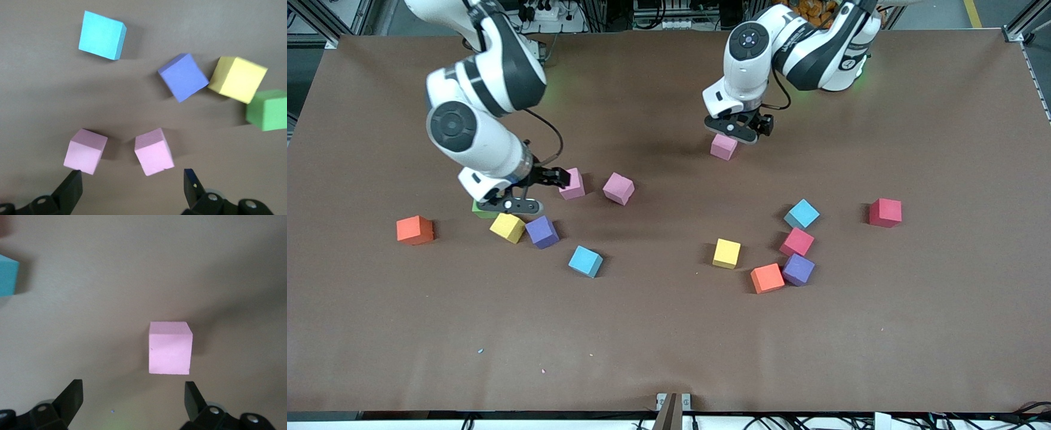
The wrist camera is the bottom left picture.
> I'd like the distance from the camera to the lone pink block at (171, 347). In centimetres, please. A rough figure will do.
Approximately 24 centimetres.
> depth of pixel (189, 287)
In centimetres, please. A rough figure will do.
I'd say 27 centimetres.
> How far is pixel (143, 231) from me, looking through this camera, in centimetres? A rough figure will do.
26 centimetres.
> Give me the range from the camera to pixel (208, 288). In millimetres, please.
Maybe 272 millimetres.
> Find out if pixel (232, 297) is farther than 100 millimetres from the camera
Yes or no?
Yes
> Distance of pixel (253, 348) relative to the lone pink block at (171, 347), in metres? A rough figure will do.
Somewhere around 0.16 metres.
